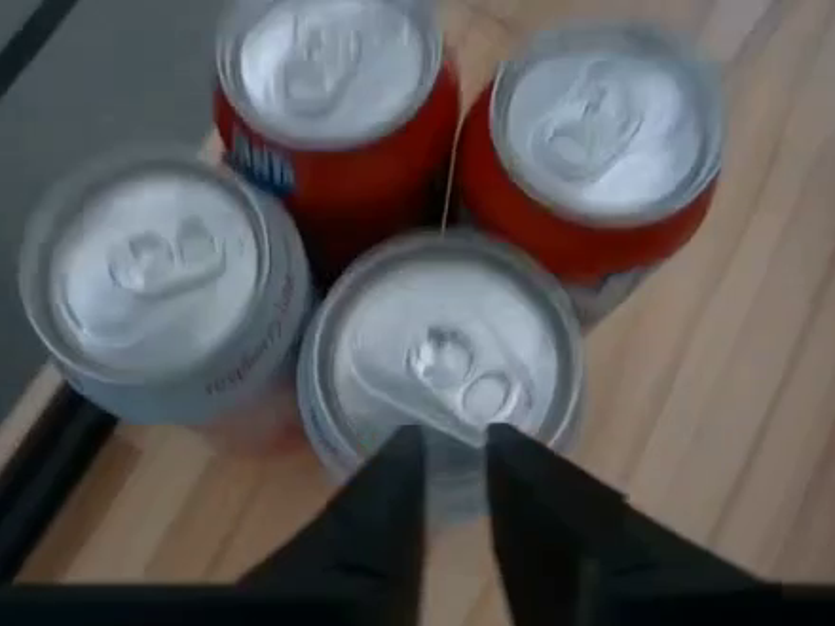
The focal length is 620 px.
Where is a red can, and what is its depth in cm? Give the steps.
Location: (587, 164)
Edge pixels: (503, 65), (691, 236)
Span in pixels = sqrt((691 - 503)^2 + (236 - 65)^2) = 254 px
True span: about 5.7 cm
Distance from the camera = focal length * true span / span in pixels = 620 * 5.7 / 254 = 13.9 cm
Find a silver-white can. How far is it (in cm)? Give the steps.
Location: (166, 277)
Edge pixels: (132, 151), (200, 423)
Span in pixels = sqrt((200 - 132)^2 + (423 - 151)^2) = 280 px
True span: about 6.1 cm
Distance from the camera = focal length * true span / span in pixels = 620 * 6.1 / 280 = 13.5 cm
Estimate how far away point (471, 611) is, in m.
0.22
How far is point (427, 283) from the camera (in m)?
0.12
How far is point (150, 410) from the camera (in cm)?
13.0
